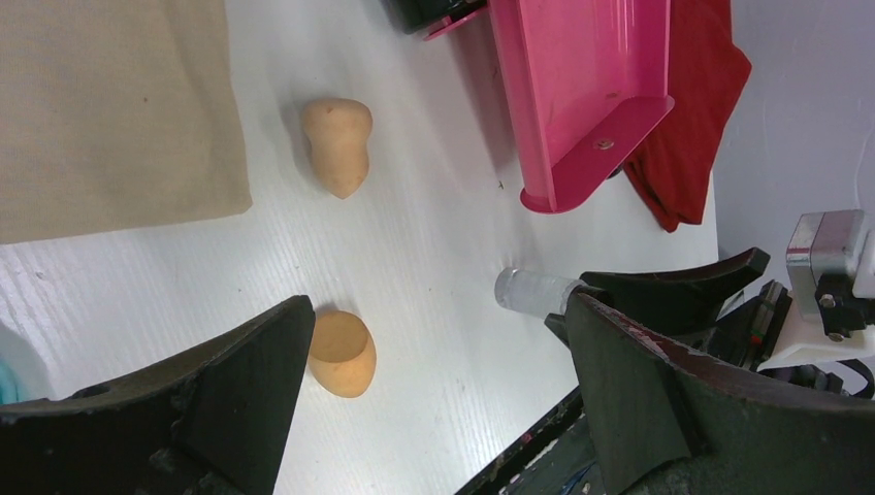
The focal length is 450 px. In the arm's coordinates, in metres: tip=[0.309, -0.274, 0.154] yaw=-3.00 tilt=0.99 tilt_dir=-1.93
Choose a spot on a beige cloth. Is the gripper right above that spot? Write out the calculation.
Beige cloth: at (123, 157)
Going straight down, the gripper lands at: (296, 268)
Gap right in the picture ≈ -0.083 m
Gap up in the picture ≈ 0.056 m
Picture right, in the arm's axes = (cos(yaw), sin(yaw)) = (cos(-3.00), sin(-3.00)) = (-0.990, -0.141)
Picture up, in the arm's axes = (-sin(yaw), cos(yaw)) = (0.141, -0.990)
Move = gap right × picture right + gap up × picture up = -0.083 × (-0.990, -0.141) + 0.056 × (0.141, -0.990) = (0.090, -0.044) m
Target = tip + move = (0.309, -0.274) + (0.090, -0.044) = (0.399, -0.318) m
Distance to move = √(0.090² + (-0.044)²) = 0.100 m
Lined up (within 0.02 m)? 0.100 ≥ 0.02, so no
